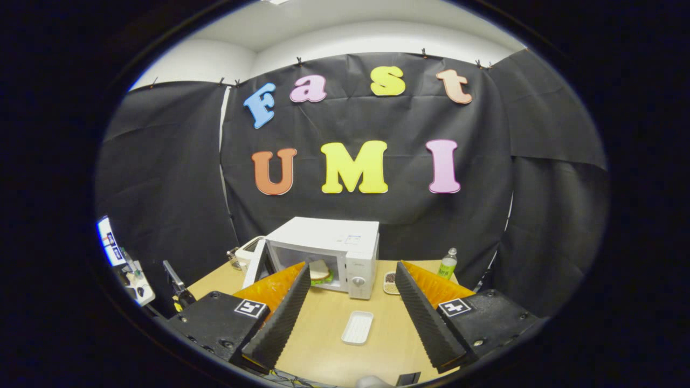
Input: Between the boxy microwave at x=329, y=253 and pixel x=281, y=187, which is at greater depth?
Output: Pixel x=281, y=187.
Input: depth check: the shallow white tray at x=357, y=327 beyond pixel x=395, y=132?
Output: No.
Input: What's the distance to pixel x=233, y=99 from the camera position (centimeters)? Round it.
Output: Approx. 91 centimeters.
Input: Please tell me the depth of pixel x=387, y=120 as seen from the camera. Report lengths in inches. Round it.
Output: Approx. 31 inches.
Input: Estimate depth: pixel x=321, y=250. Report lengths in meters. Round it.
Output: Approx. 0.52 meters.
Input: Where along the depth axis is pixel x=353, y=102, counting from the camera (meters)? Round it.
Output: Approx. 0.81 meters.
